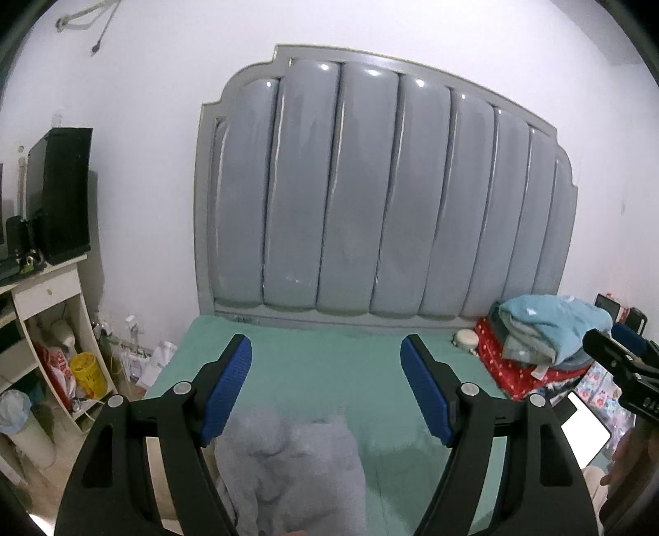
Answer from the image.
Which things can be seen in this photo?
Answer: A bed with a headboard and sheet, a crumpled grey blanket, a pile of folded fabrics, a black speaker-like box, a white shelved desk, a yellow container, a waste bin, a lit screen and black and blue gripper jaws.
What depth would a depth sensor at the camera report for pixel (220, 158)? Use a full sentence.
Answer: From the lens, pixel (220, 158) is about 63.9 centimeters away.
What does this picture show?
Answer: It shows a bedroom seen from behind a black and blue gripper, with a bed against a white wall, a pile of fabrics on the right and a cluttered white desk on the left.
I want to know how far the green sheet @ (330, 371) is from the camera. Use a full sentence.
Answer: In camera coordinates, the green sheet @ (330, 371) has a depth of 67.0 centimeters.
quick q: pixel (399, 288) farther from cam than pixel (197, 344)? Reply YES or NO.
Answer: YES
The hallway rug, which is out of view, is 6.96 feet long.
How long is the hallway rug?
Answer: 6.96 feet
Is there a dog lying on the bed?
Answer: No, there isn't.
